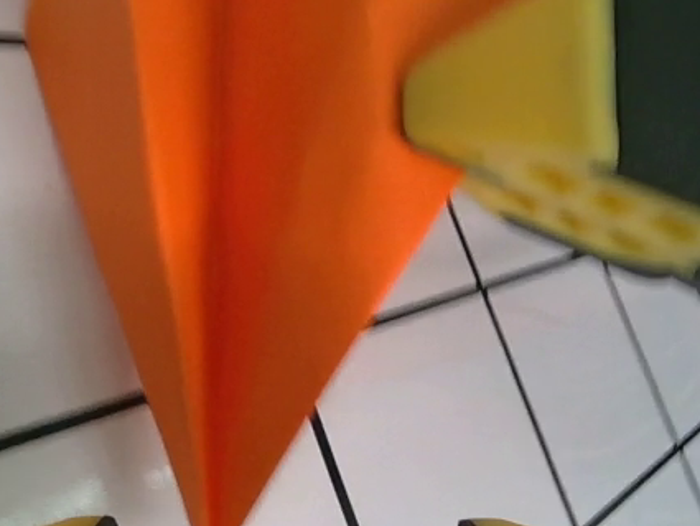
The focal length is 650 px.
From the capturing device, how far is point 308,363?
12.6 cm

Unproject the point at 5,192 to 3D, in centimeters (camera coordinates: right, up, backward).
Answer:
(-8.4, 1.7, -15.1)

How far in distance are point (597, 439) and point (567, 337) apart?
0.044 metres

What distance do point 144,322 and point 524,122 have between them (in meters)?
0.085

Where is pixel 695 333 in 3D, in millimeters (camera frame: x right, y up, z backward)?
(188, -40, -375)

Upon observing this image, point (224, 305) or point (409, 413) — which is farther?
point (409, 413)

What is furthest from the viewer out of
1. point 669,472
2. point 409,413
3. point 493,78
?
point 669,472

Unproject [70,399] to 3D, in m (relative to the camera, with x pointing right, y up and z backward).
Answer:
(-0.065, -0.032, -0.144)

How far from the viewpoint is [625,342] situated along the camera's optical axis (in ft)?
1.053

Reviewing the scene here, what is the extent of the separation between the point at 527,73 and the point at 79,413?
11.8 cm

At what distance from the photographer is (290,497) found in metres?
0.174

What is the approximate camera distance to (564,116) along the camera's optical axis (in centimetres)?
11.2

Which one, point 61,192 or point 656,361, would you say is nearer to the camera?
point 61,192

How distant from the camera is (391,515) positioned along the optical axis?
0.194 metres

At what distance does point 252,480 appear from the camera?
4.96 inches

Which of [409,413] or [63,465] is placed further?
[409,413]

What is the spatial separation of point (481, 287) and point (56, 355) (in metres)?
0.168

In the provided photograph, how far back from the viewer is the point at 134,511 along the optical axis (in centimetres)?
14.5

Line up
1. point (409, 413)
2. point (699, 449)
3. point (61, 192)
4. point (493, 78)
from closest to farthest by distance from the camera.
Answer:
point (493, 78)
point (61, 192)
point (409, 413)
point (699, 449)

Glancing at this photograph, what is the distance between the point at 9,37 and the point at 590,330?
0.844 feet

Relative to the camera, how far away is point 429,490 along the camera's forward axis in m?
0.207

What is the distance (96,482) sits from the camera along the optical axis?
141 millimetres

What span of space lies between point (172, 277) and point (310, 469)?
0.079 meters
